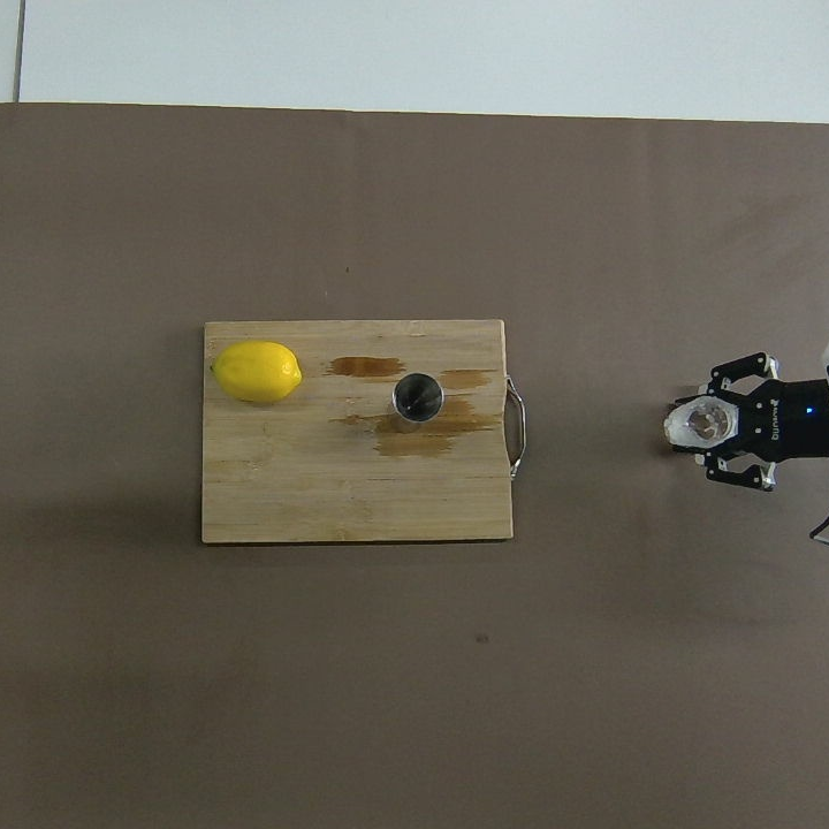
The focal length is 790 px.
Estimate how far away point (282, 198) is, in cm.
92.1
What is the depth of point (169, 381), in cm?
88.7
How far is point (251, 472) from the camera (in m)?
0.854
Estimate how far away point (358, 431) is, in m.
0.861
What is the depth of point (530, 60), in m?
0.946
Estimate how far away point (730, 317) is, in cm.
89.8
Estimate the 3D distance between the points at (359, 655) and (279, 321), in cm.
37.6
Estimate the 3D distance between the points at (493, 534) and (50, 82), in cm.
73.4
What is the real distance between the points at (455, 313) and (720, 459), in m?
0.320
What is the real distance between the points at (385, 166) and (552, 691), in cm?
61.9
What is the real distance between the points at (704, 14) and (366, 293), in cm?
54.8
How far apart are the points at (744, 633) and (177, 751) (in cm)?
61.9
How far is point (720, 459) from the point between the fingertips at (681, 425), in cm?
6.5
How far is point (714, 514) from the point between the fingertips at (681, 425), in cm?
10.4
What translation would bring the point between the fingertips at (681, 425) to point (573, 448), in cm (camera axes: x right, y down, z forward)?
-11.6, 2.6, 0.8
